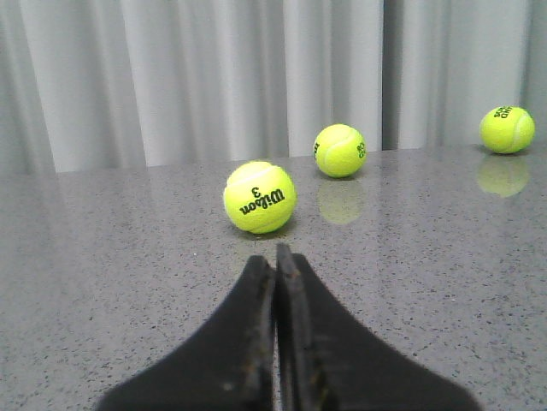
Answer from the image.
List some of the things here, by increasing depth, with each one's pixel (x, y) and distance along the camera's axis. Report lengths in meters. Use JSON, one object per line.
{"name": "yellow tennis ball", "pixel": [259, 197], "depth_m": 0.365}
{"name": "yellow tennis ball", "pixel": [339, 150], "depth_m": 0.518}
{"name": "yellow tennis ball", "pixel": [504, 129], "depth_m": 0.564}
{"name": "white curtain", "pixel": [85, 85], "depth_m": 0.642}

